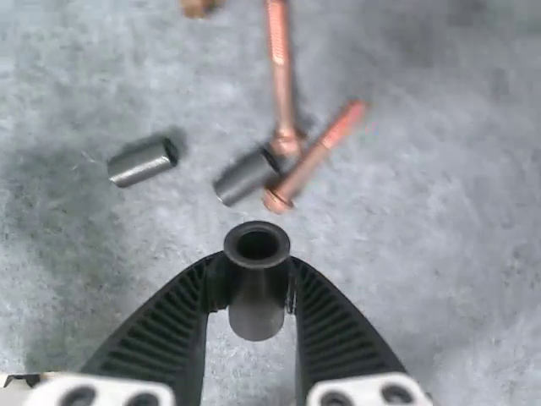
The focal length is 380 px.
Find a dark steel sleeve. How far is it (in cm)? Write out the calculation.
Position in the image: (139, 162)
Edge pixels: (108, 175), (176, 147)
Size in the image = √((176 - 108)² + (175 - 147)²) = 74 px
True size ≈ 3.9 cm
Depth = focal length · true size / size in the image = 380 · 3.9 / 74 = 20.0 cm
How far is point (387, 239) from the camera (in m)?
0.23
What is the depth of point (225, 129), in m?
0.21
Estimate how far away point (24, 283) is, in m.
0.25
